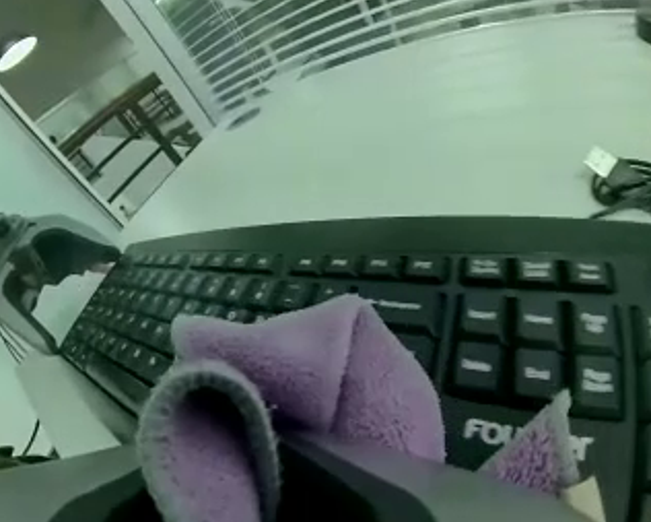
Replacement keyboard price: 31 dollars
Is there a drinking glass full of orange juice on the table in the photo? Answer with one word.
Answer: No
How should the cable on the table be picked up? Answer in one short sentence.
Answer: Grip it gently by the plug or the coiled bundle, without yanking or sharply bending the wire.
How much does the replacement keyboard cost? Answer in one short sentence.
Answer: The replacement keyboard costs 31 dollars.
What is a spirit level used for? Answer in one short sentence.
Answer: A spirit level is used to check whether a surface is perfectly horizontal or vertical.
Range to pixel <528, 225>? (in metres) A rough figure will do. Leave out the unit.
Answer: 0.13
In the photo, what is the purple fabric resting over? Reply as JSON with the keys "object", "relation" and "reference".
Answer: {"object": "purple cloth", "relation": "over", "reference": "black keyboard"}
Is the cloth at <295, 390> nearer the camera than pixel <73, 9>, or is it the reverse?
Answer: cloth at <295, 390>
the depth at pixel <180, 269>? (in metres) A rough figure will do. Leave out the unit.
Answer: 0.21
